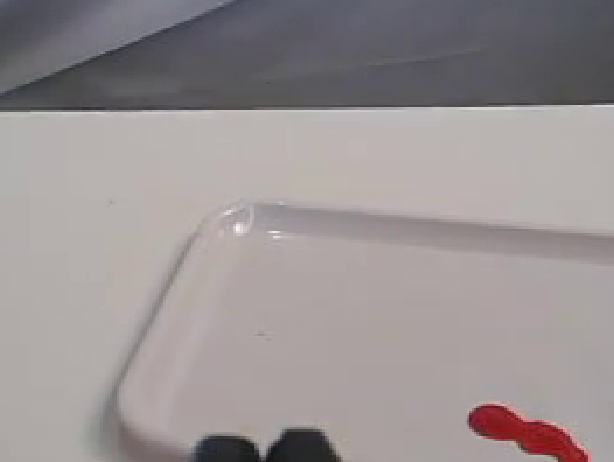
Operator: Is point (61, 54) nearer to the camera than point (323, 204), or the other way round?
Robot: point (323, 204)
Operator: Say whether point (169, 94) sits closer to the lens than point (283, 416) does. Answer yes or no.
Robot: No.
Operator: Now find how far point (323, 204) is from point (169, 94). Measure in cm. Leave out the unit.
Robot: 60.7
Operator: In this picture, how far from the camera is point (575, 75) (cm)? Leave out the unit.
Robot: 121.0
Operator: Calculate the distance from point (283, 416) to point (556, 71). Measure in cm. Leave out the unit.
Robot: 83.7
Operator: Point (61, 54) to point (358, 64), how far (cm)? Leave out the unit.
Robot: 29.3
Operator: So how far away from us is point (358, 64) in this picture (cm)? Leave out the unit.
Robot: 114.6
